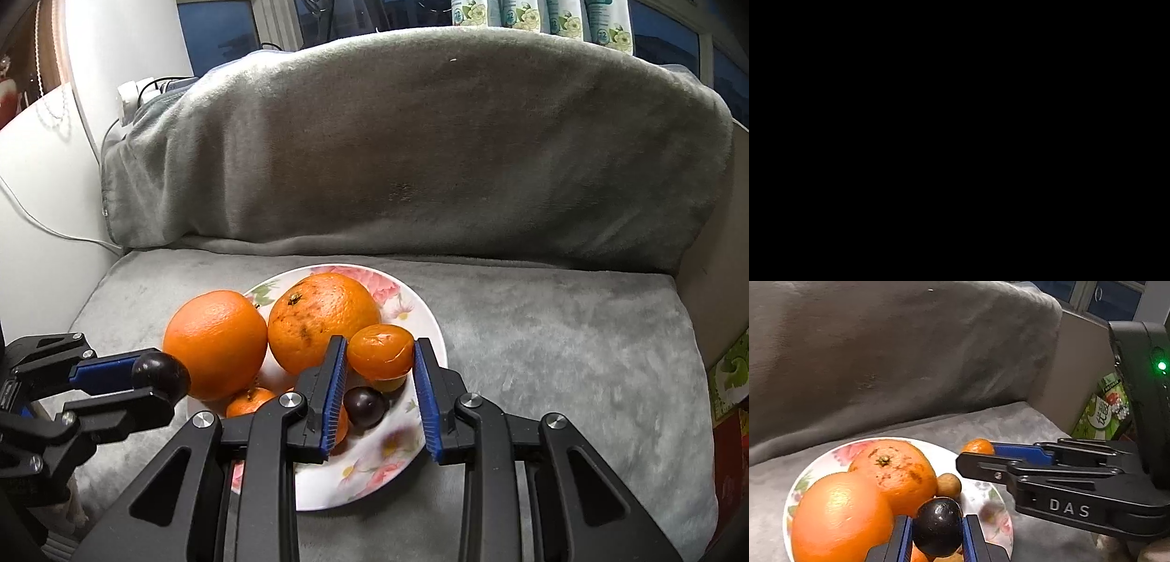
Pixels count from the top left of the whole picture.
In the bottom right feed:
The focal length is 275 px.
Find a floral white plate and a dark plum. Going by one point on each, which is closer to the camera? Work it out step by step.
Floral white plate: at (998, 508), depth ≈ 22.9 cm
Dark plum: at (937, 526), depth ≈ 11.1 cm
Comparison: 11.1 < 22.9
Answer: dark plum
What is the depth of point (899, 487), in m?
0.19
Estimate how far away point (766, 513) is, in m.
0.20
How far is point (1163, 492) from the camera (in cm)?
9.5
